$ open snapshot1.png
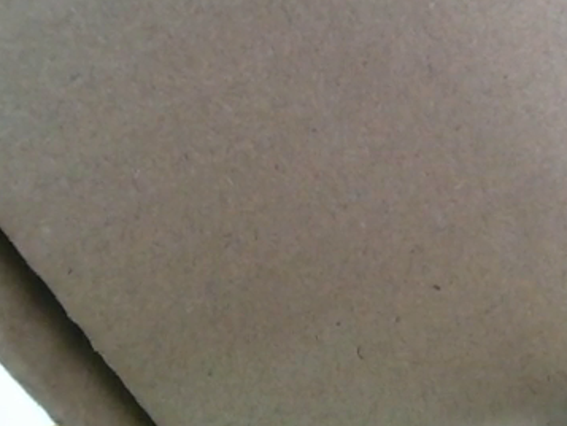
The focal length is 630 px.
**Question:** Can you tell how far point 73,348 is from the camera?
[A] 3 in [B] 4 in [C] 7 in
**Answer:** A

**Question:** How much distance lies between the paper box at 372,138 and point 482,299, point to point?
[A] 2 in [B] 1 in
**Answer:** B

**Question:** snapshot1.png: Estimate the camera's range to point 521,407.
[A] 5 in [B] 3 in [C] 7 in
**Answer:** B

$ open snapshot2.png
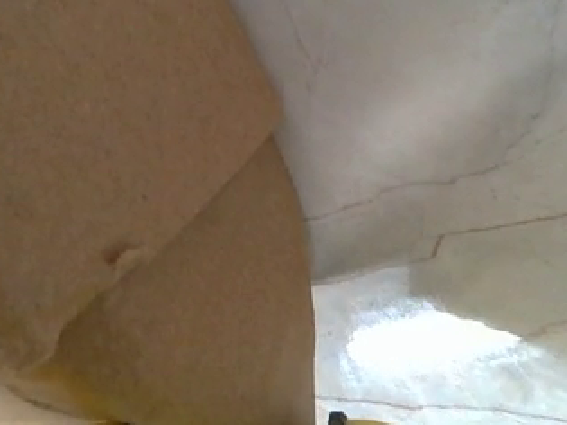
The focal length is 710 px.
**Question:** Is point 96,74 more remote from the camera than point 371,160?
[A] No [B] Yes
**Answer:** A

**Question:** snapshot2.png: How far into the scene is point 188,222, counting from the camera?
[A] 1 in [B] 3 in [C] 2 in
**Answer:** B

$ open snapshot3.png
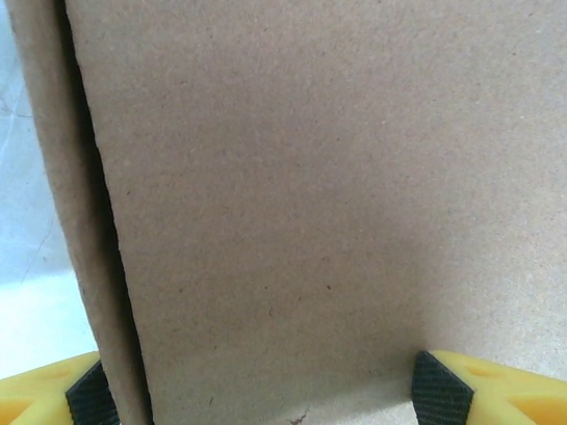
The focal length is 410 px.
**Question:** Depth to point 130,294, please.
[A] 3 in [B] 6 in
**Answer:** A

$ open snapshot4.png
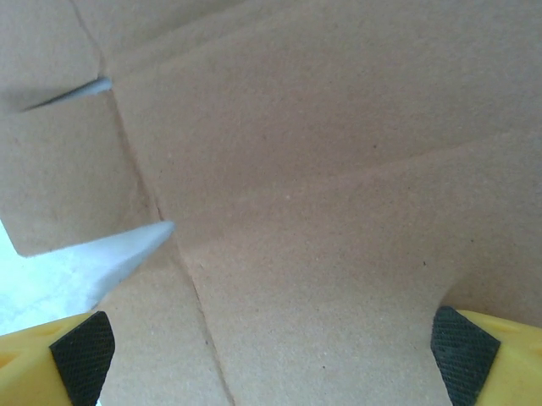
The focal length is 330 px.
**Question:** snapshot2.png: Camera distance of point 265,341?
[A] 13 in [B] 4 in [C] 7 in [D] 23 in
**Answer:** B

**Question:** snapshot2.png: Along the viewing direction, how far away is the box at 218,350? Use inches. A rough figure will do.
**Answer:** 3 in

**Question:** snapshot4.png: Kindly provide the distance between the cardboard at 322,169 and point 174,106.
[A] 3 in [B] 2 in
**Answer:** B

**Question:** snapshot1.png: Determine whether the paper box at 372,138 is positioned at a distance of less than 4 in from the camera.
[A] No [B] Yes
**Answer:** B

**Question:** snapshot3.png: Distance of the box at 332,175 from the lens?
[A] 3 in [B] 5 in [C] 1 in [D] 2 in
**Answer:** A

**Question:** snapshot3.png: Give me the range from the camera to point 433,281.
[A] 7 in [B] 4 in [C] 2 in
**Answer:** B

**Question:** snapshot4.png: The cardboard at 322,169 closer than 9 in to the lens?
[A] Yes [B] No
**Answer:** A

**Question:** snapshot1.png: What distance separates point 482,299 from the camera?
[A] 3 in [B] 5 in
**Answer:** A

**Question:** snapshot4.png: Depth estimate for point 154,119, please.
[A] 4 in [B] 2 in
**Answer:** A

